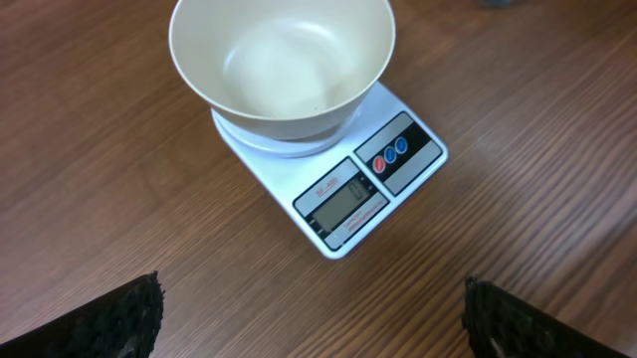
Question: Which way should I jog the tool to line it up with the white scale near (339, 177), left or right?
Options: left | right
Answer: right

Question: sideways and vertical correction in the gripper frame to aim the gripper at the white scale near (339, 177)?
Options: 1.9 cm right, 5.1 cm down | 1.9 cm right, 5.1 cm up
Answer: 1.9 cm right, 5.1 cm down

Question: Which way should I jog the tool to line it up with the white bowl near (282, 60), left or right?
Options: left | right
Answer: left

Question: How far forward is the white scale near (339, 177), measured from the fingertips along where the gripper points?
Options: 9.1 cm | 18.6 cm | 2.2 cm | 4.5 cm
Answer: 18.6 cm

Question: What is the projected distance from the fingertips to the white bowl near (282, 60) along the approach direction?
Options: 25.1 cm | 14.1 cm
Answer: 25.1 cm

